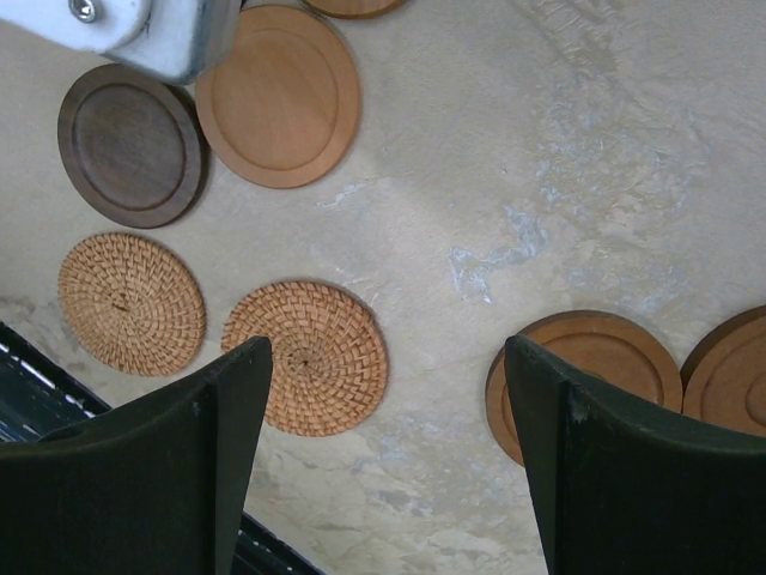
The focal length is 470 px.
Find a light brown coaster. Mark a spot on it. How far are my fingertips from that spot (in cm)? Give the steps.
Where the fingertips would meet: pixel (387, 343), depth ≈ 15.0 cm
Light brown coaster: pixel (280, 104), depth ≈ 24.6 cm
Ahead = object depth - fingertip depth = 24.6 - 15.0 = 9.6 cm
Right of the fingertips ≈ -5.7 cm
Down from the fingertips ≈ -11.5 cm
Distance = √(ahead² + right² + down²) = √(9.6² + (-5.7)² + (-11.5)²) = 16.0 cm
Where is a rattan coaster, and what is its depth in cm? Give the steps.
Pixel: (330, 364)
Opposite edges: (268, 286), (355, 426)
Span in pixels = √((355 - 268)² + (426 - 286)²) = 165 px
True span ≈ 10.5 cm
Distance from the camera = focal length × true span / span in pixels = 470 × 10.5 / 165 = 29.9 cm
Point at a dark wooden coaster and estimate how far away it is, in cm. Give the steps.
Pixel: (132, 149)
Opposite edges: (60, 113), (202, 184)
Span in pixels = √((202 - 60)² + (184 - 113)²) = 159 px
True span ≈ 9.1 cm
Distance from the camera = focal length × true span / span in pixels = 470 × 9.1 / 159 = 26.9 cm
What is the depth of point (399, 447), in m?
0.31
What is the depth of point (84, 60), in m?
0.26
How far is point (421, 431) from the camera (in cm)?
30.5
